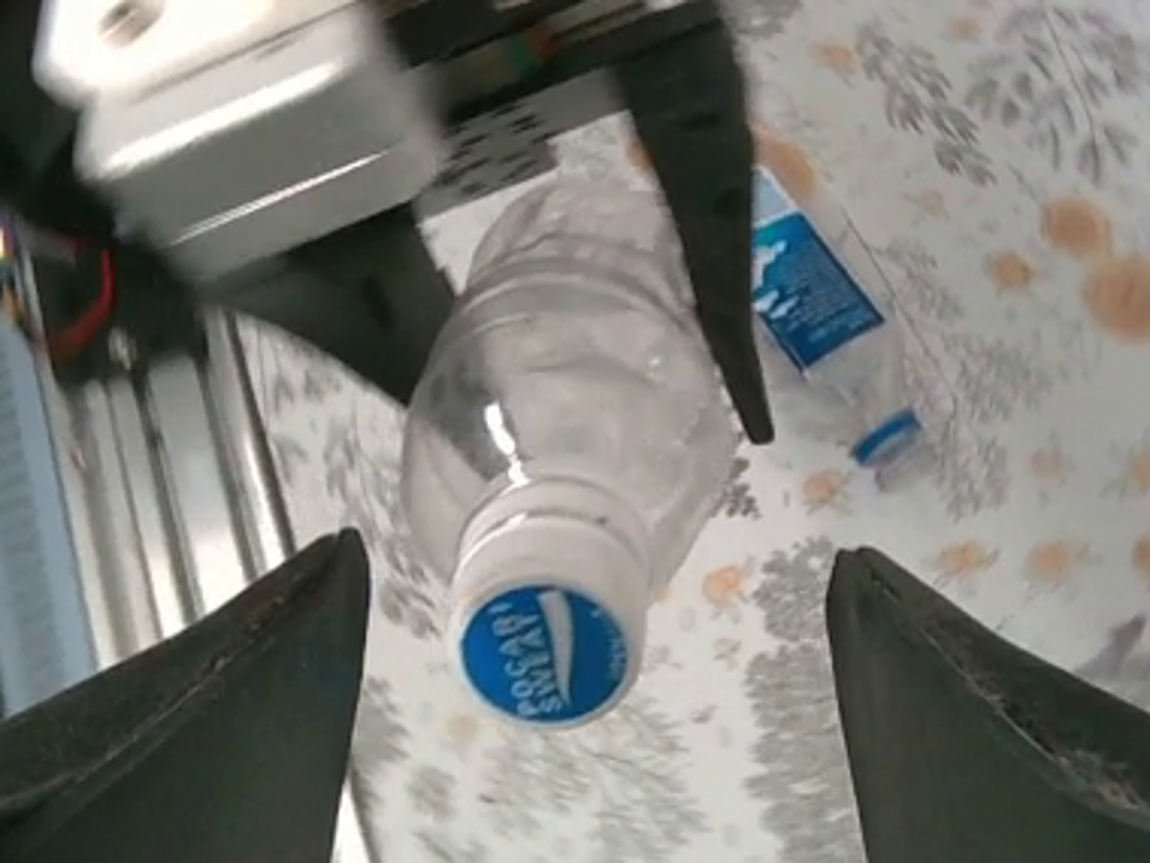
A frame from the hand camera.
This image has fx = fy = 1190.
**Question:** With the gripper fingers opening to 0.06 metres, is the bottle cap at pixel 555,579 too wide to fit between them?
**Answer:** no

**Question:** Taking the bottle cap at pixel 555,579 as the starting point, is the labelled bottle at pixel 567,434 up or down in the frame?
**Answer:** up

